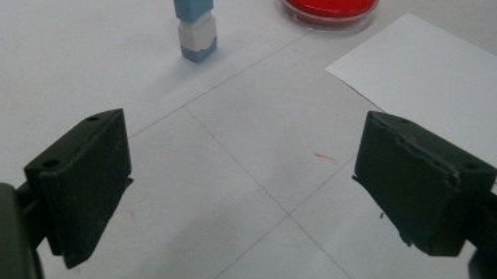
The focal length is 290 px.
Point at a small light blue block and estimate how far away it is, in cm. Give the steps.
Location: (195, 10)
Opposite edges: (175, 8), (213, 8)
Apparent size = 213 - 175 = 38 px
True size ≈ 2.4 cm
Depth = focal length × true size / apparent size = 290 × 2.4 / 38 = 18.3 cm
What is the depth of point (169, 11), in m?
0.236
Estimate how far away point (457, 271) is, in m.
0.129
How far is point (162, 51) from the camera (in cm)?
20.9
